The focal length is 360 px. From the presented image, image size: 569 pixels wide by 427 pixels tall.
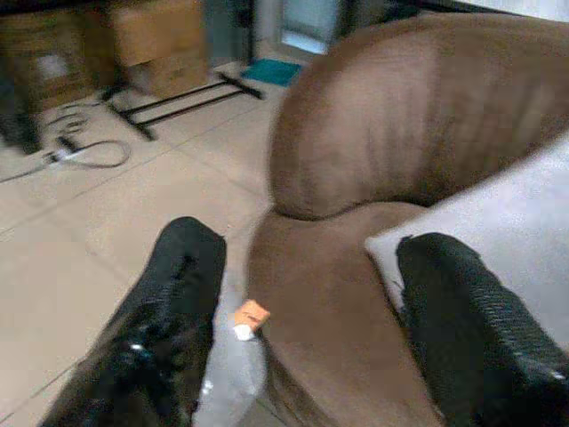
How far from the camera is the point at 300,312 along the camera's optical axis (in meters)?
0.568

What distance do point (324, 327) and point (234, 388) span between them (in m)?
0.157

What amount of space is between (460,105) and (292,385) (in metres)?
0.577

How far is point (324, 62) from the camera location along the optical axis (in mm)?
652

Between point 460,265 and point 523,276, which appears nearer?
point 460,265

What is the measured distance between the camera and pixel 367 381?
1.607 feet

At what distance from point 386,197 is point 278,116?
30.5 cm

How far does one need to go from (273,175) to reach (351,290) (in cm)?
25.3

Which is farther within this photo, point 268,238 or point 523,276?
point 268,238

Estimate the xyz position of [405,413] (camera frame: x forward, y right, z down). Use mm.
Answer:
(465, 155, 263)

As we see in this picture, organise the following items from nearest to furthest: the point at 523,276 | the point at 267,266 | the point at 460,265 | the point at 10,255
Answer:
the point at 460,265 → the point at 523,276 → the point at 267,266 → the point at 10,255

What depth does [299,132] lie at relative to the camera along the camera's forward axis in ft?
2.049

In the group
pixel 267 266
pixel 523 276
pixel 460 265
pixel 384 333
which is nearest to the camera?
pixel 460 265

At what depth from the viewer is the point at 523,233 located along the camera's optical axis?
413 mm

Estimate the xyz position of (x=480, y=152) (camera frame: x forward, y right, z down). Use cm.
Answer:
(68.6, 37.1, -11.0)

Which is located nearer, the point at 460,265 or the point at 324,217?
the point at 460,265

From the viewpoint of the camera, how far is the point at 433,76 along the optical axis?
2.214ft

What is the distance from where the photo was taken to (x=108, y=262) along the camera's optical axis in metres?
1.044

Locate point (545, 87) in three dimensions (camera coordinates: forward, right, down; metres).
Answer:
(0.633, 0.456, -0.216)

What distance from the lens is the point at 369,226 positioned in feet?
2.368

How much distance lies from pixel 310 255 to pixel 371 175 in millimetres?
214

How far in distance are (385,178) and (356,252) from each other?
189mm

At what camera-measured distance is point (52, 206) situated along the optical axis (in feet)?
3.935
